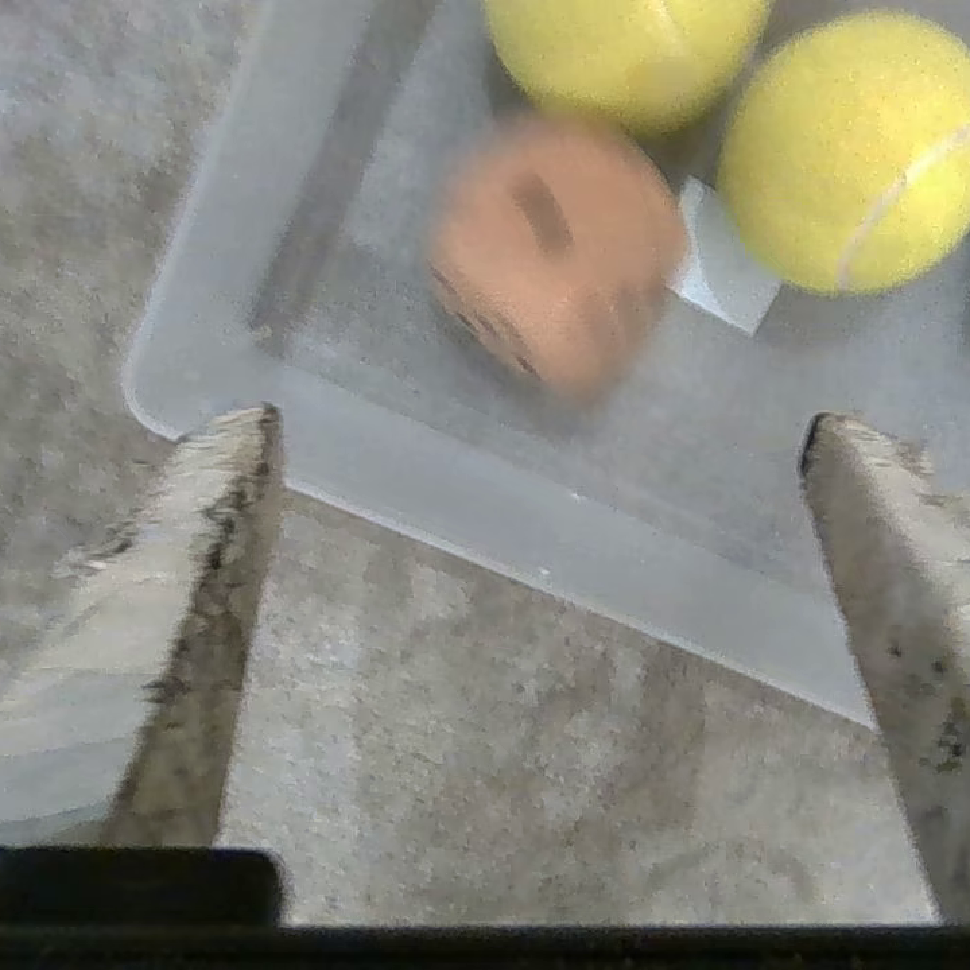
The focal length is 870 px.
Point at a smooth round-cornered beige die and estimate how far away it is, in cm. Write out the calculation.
Pixel: (559, 237)
Edges: (488, 349), (627, 140)
Size in pixels = sqrt((627 - 488)^2 + (349 - 140)^2) = 251 px
Real size ≈ 6.6 cm
Depth = focal length * real size / size in pixels = 870 * 6.6 / 251 = 22.9 cm
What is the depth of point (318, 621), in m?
0.297
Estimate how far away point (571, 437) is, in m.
0.288
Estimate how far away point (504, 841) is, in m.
0.322
